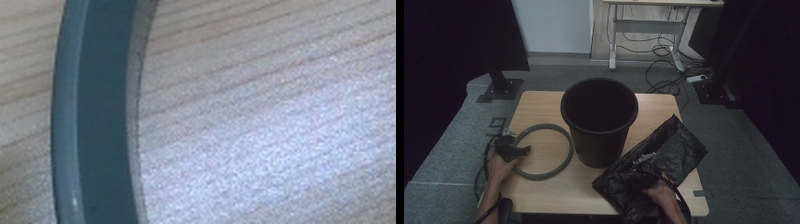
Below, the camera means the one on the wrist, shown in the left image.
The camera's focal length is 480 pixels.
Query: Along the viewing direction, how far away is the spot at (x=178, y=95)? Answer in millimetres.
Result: Close to 105 millimetres.
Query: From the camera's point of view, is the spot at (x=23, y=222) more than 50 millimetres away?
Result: Yes
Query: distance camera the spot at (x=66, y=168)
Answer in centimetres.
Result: 7.5 centimetres, roughly.
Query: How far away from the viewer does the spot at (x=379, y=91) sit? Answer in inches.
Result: 4.2 inches, roughly.
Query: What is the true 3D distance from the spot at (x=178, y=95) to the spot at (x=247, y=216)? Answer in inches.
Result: It's about 1.2 inches.
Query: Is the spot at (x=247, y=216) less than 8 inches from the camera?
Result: Yes
